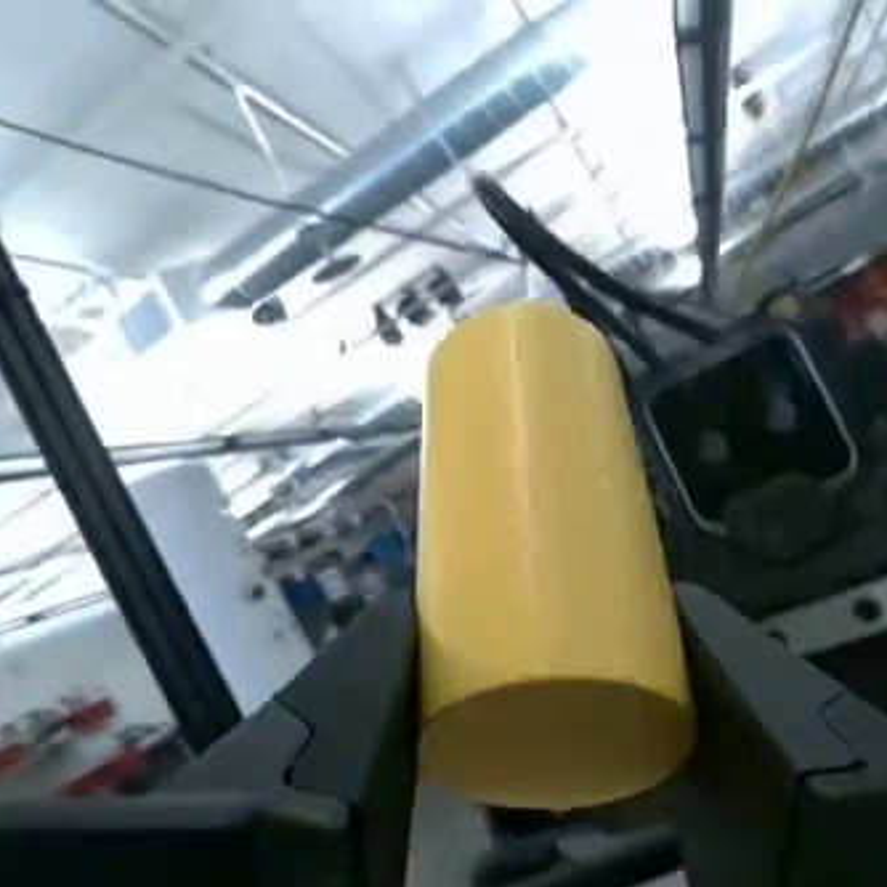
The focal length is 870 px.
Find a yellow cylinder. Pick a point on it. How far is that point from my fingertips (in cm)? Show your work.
Where the fingertips would meet: pixel (516, 631), depth ~ 10.9 cm
Yellow cylinder: pixel (556, 673), depth ~ 8.2 cm
Ahead = object depth - fingertip depth = 8.2 - 10.9 = -2.7 cm
Right of the fingertips ~ 0.1 cm
Down from the fingertips ~ -0.1 cm
Distance = sqrt(ahead**2 + right**2 + down**2) = sqrt((-2.7)**2 + 0.1**2 + (-0.1)**2) = 2.7 cm
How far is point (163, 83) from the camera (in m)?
3.099
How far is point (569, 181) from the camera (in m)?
4.594
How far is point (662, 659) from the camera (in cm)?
8.5
